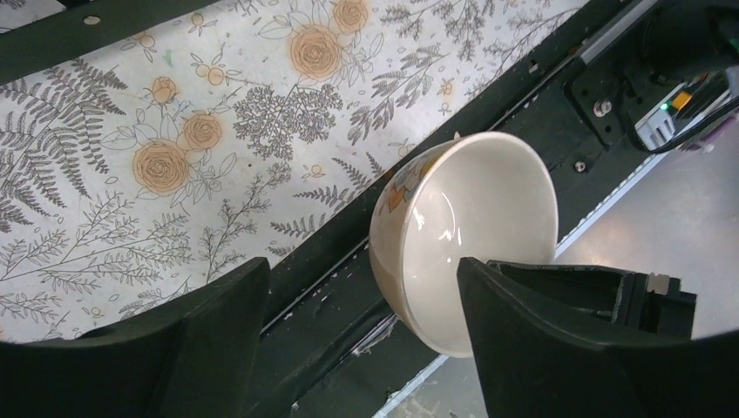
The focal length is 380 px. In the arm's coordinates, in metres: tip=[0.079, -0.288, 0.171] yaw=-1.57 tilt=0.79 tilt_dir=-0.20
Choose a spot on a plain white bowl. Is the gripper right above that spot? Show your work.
Plain white bowl: at (468, 200)
Where the gripper would land: (329, 216)
Gap right in the picture ≈ 0.077 m
Gap up in the picture ≈ 0.019 m
Picture right, in the arm's axes = (cos(yaw), sin(yaw)) = (cos(-1.57), sin(-1.57)) = (0.001, -1.000)
Picture up, in the arm's axes = (-sin(yaw), cos(yaw)) = (1.000, 0.001)
Move = gap right × picture right + gap up × picture up = 0.077 × (0.001, -1.000) + 0.019 × (1.000, 0.001) = (0.019, -0.077) m
New position = tip + move = (0.079, -0.288) + (0.019, -0.077) = (0.098, -0.365) m
Distance to move = √(0.019² + (-0.077)²) = 0.079 m
Lined up (within 0.02 m)? 0.079 ≥ 0.02, so no
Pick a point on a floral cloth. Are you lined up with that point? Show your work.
Floral cloth: at (196, 139)
Where the gripper would land: (329, 216)
Gap right in the picture ≈ -0.100 m
Gap up in the picture ≈ 0.060 m
Picture right, in the arm's axes = (cos(yaw), sin(yaw)) = (cos(-1.57), sin(-1.57)) = (0.001, -1.000)
Picture up, in the arm's axes = (-sin(yaw), cos(yaw)) = (1.000, 0.001)
Move = gap right × picture right + gap up × picture up = -0.100 × (0.001, -1.000) + 0.060 × (1.000, 0.001) = (0.060, 0.100) m
New position = tip + move = (0.079, -0.288) + (0.060, 0.100) = (0.139, -0.188) m
Distance to move = √(0.060² + 0.100²) = 0.117 m
Lined up (within 0.02 m)? 0.117 ≥ 0.02, so no
